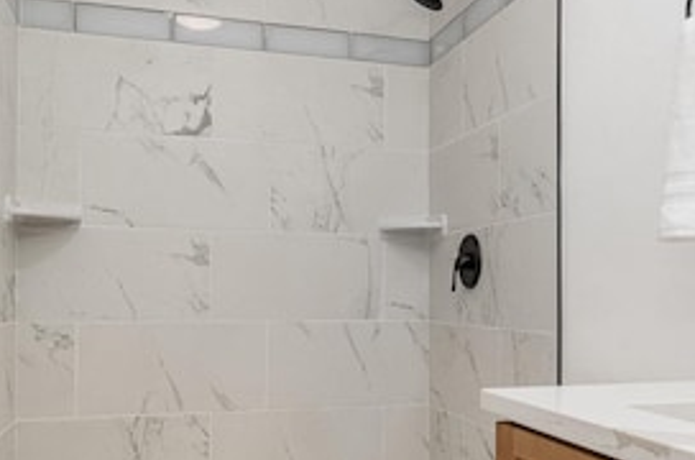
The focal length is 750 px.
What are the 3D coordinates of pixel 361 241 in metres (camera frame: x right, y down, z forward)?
(0.06, 0.04, 2.63)

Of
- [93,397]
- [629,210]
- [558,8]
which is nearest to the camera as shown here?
[629,210]

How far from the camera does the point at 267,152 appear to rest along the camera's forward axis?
2.59 m

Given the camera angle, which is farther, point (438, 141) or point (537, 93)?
point (438, 141)

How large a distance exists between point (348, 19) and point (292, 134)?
0.46 m

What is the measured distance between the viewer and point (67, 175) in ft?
7.99

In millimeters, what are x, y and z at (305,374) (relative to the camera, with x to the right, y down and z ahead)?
(-137, 497, 2560)

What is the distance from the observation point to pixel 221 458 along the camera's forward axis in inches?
97.4

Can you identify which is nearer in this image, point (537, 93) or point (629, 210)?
point (629, 210)

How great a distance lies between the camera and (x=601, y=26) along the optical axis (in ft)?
5.53

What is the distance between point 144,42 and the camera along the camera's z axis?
8.26ft

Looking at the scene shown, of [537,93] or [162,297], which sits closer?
[537,93]

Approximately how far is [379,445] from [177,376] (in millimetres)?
728

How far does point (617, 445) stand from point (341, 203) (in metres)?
1.91

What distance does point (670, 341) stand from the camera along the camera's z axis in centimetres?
141

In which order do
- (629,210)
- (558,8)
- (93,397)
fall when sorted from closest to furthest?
(629,210), (558,8), (93,397)

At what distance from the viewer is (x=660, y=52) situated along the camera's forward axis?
149 cm

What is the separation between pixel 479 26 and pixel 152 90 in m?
1.06

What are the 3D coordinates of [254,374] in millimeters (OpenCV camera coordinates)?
(-305, 487, 2520)

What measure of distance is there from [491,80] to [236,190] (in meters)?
0.91

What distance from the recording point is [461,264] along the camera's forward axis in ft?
7.55

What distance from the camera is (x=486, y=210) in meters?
2.24

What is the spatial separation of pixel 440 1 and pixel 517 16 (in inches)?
22.1
